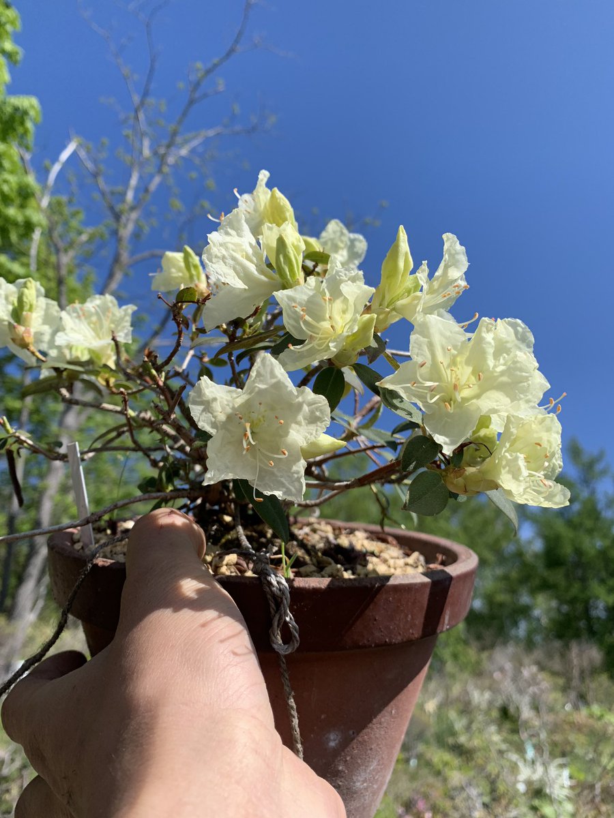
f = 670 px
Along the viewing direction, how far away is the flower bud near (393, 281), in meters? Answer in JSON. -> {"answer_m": 0.248}
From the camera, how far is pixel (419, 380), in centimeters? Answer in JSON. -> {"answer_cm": 22.8}
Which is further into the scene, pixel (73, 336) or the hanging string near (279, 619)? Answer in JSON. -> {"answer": "pixel (73, 336)"}
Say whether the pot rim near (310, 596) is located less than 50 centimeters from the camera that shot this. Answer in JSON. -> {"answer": true}
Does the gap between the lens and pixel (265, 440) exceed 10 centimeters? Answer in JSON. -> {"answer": true}
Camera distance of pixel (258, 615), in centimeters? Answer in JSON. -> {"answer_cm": 23.8}
